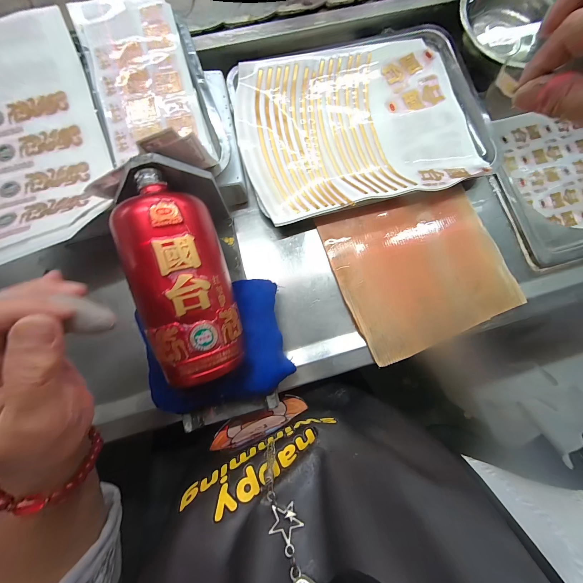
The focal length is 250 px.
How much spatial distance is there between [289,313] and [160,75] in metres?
0.347

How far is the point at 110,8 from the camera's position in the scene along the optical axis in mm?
323

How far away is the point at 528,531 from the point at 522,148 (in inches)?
26.45

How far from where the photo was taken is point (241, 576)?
147mm

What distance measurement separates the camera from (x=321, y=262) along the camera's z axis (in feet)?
1.119

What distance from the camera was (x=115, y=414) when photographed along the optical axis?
0.280 metres

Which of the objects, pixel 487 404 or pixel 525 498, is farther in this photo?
pixel 487 404

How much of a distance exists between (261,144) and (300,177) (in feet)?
0.229

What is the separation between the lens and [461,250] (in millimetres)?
344

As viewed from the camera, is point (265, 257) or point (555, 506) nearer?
point (555, 506)

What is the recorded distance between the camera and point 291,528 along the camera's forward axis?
16.0cm

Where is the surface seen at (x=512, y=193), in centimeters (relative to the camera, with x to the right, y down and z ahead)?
(31.4, -14.0, 36.1)

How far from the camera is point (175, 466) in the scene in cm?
39.2

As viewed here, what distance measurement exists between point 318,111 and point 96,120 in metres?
0.292

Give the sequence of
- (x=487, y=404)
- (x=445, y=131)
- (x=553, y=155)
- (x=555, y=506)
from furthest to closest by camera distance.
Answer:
(x=487, y=404), (x=553, y=155), (x=445, y=131), (x=555, y=506)

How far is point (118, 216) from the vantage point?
0.205 meters

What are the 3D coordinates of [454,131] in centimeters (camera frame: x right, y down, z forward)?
(23.7, -23.3, 36.9)

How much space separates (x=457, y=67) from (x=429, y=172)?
0.626 feet

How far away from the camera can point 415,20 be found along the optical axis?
15.37 inches

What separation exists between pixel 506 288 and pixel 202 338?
380 millimetres

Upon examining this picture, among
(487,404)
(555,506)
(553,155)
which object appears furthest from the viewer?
(487,404)

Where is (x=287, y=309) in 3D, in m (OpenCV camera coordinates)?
(-0.005, 0.023, 0.333)

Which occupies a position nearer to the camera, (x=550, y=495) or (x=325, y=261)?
(x=550, y=495)
